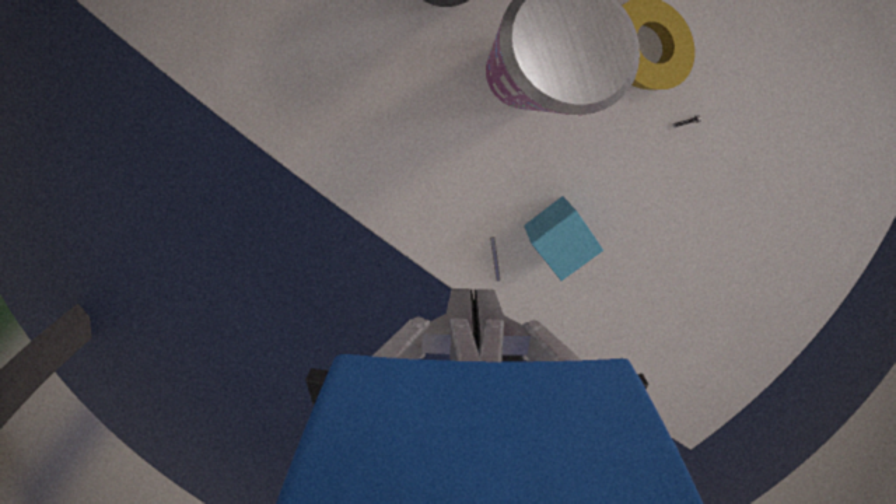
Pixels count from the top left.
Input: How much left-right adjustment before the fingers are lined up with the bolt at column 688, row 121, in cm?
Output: Maybe 17.5 cm right.
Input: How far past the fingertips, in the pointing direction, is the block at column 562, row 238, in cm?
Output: That'd be 8.1 cm.
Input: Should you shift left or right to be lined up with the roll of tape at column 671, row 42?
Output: The roll of tape at column 671, row 42? right.
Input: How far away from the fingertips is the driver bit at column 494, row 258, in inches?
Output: The driver bit at column 494, row 258 is 4.9 in away.
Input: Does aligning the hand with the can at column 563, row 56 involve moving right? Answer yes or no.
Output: Yes.
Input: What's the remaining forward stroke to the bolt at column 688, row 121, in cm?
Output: Approximately 10.9 cm.
